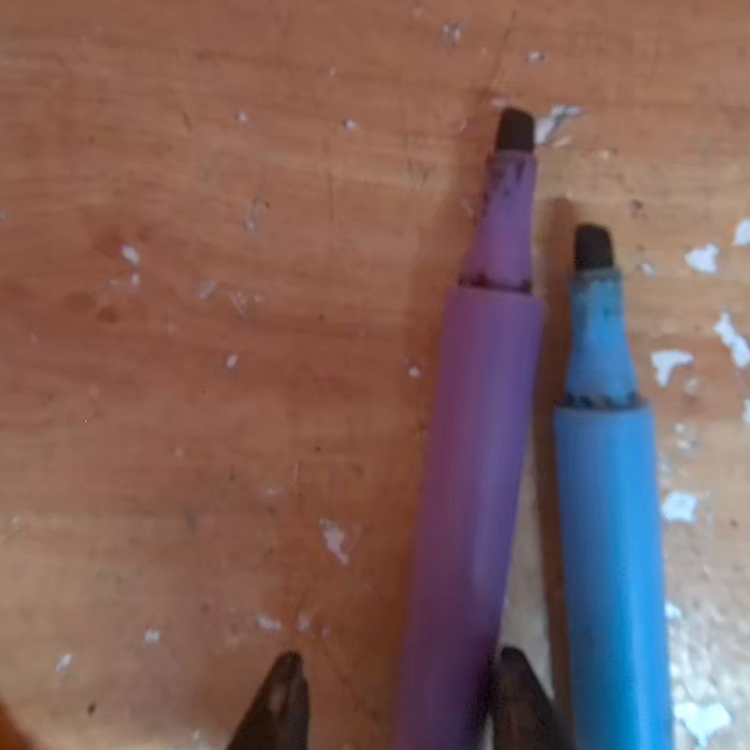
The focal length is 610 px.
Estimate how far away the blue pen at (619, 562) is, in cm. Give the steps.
Actual span ≈ 1.5 cm
Opposite edges: (562, 566), (663, 560)
Span in pixels = √((663 − 562)² + (566 − 560)²) = 101 px
Distance = focal length × actual span / span in pixels = 610 × 1.5 / 101 = 9.1 cm
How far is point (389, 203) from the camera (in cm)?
10.2
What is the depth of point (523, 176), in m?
0.094
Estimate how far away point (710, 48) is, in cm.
9.9
